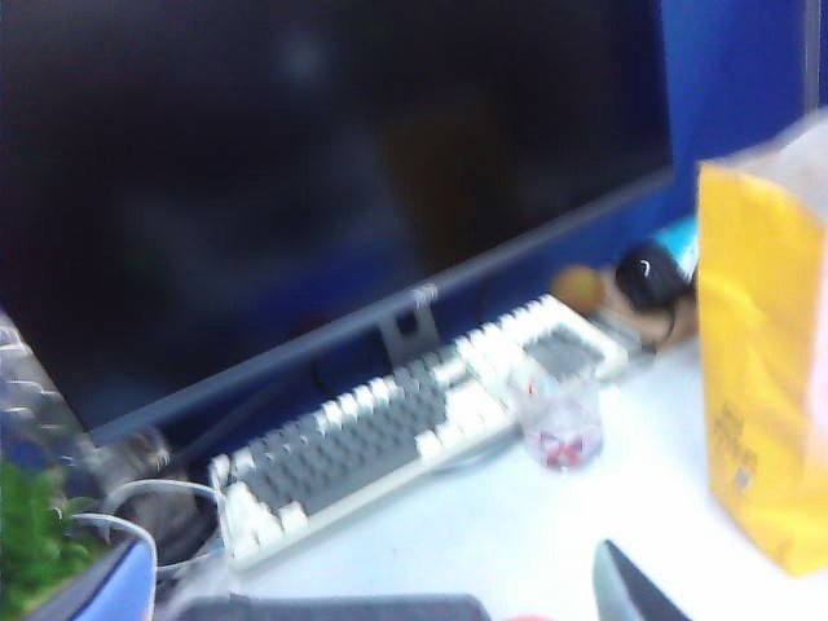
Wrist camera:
Q: is the bag at pixel (763, 390) left of the jaws
Options: No | Yes
A: No
Q: how far forward must the claw go to be level with the bag at pixel (763, 390)
Options: 108 mm | 225 mm
A: 225 mm
